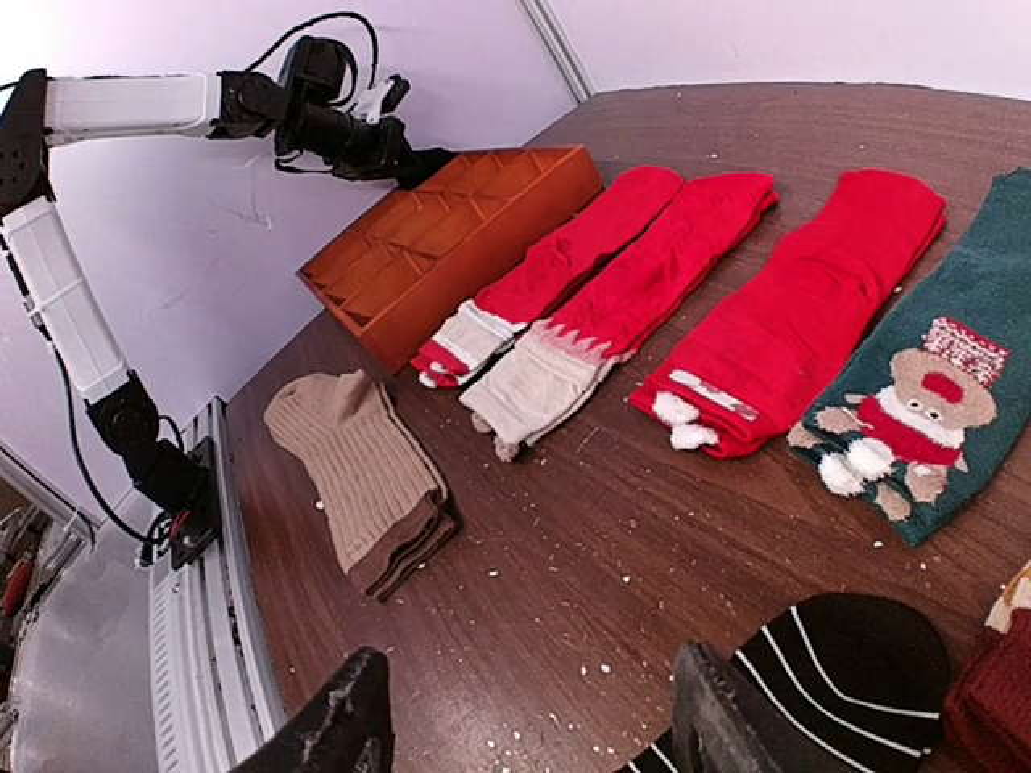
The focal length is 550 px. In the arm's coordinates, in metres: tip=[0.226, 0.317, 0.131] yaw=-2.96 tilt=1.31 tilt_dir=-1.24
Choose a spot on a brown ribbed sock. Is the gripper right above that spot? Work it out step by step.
Brown ribbed sock: at (380, 487)
Spot straight below the gripper: (692, 754)
Gap right in the picture: about -0.169 m
Gap up in the picture: about 0.186 m
Picture right, in the arm's axes = (cos(yaw), sin(yaw)) = (cos(-2.96), sin(-2.96)) = (-0.984, -0.181)
Picture up, in the arm's axes = (-sin(yaw), cos(yaw)) = (0.181, -0.984)
Move = gap right * picture right + gap up * picture up = -0.169 * (-0.984, -0.181) + 0.186 * (0.181, -0.984) = (0.200, -0.152) m
Goal = tip + move = (0.226, 0.317) + (0.200, -0.152) = (0.426, 0.165) m
Length of the move = sqrt(0.200^2 + (-0.152)^2) = 0.251 m
Lined up (within 0.02 m)? 0.251 >= 0.02, so no
